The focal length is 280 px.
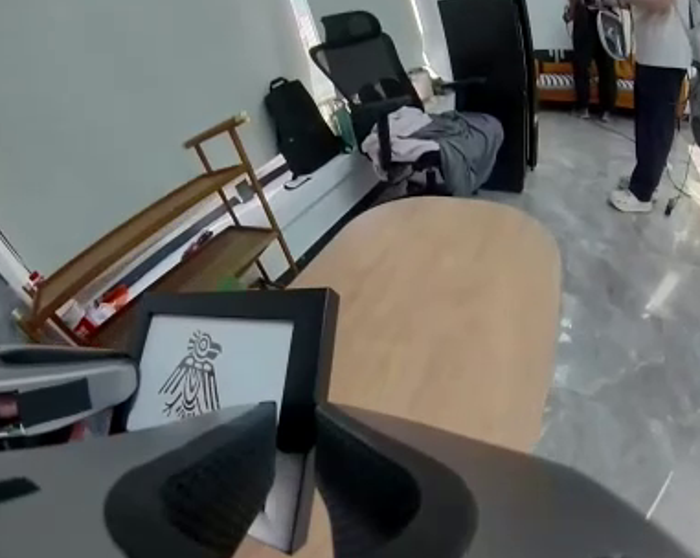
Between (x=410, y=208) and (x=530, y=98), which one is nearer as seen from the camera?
(x=410, y=208)

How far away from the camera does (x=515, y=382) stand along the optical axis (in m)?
0.361

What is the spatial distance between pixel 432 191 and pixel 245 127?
3.341 feet

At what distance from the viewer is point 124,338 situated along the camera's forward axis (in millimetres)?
597

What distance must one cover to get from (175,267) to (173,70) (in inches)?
32.05

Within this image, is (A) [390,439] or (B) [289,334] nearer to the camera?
(A) [390,439]

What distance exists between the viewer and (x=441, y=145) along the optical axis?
0.987m

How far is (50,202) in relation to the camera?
574mm

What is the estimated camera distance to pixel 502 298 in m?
0.474

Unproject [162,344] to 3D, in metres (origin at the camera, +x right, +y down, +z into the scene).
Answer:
(-0.111, 0.041, 0.141)

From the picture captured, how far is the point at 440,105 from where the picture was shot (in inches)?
91.71

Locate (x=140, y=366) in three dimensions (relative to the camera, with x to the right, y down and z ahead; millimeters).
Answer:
(-135, 60, 146)

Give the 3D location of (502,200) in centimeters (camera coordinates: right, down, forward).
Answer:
(88.7, -43.5, 152.0)

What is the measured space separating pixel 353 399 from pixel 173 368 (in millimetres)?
303

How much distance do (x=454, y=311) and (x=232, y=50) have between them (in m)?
1.411

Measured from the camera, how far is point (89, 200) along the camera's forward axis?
0.689m

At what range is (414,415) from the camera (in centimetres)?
36.0

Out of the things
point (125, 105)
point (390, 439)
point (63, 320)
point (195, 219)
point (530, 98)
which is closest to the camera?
point (390, 439)

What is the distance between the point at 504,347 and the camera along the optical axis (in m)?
0.404

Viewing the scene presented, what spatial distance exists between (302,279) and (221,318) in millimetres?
496

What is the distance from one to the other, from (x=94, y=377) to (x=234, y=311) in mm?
97

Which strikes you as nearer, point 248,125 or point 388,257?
point 388,257

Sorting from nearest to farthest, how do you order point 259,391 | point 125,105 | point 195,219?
point 259,391 < point 125,105 < point 195,219
